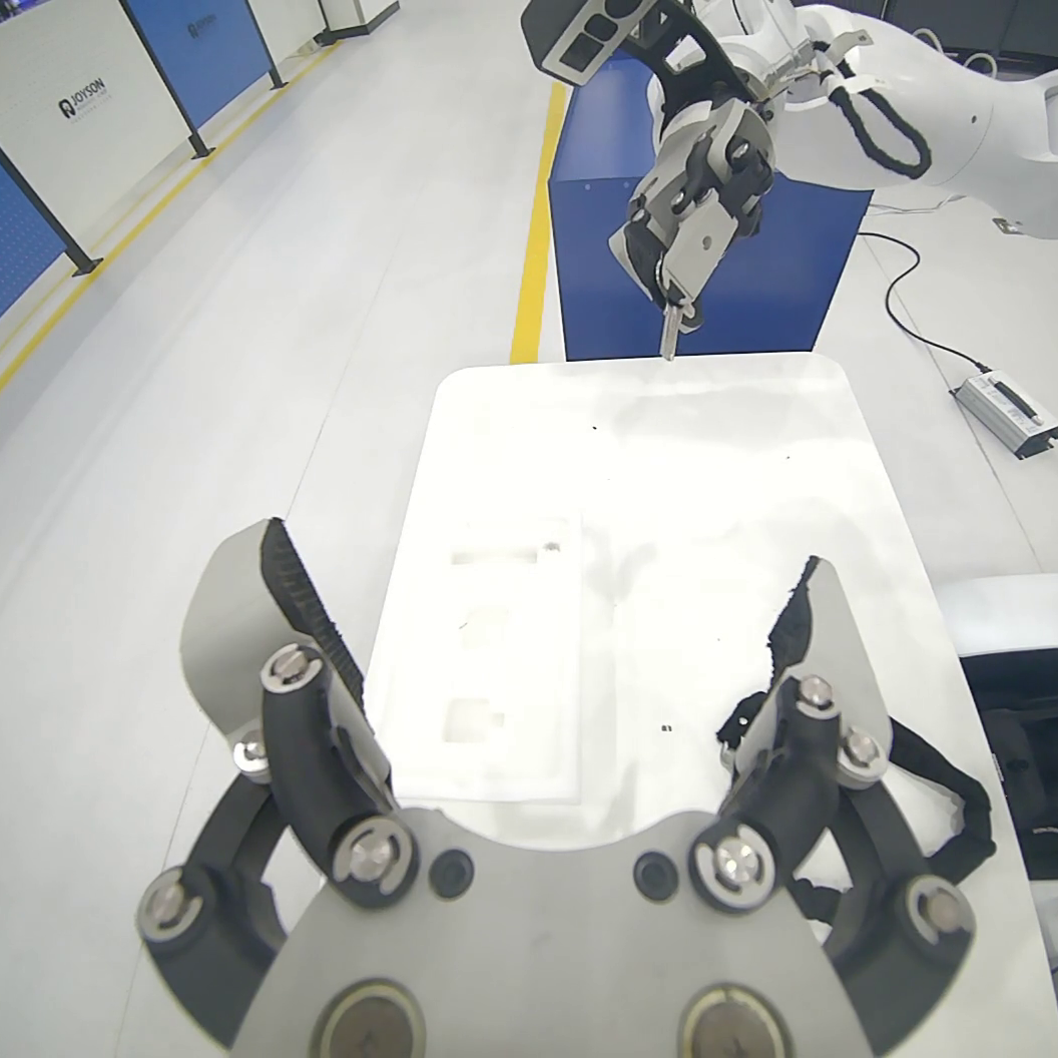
| object width the power adapter | 14 cm |
| dist the power adapter located at x=1008, y=414 to the blue cabinet located at x=713, y=302 | 117 cm |
| the power adapter depth value | 127 cm |
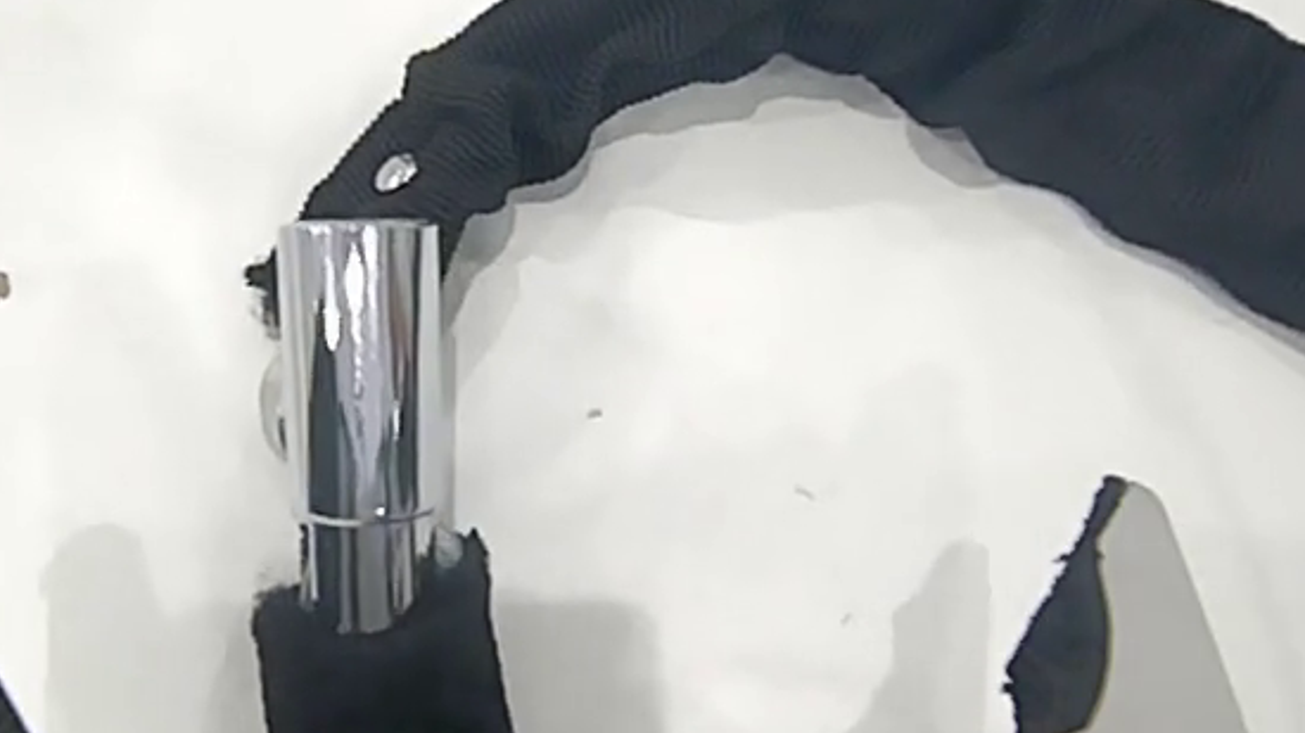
| object width the short chrome barrel | 2 cm |
| the short chrome barrel depth value | 13 cm |
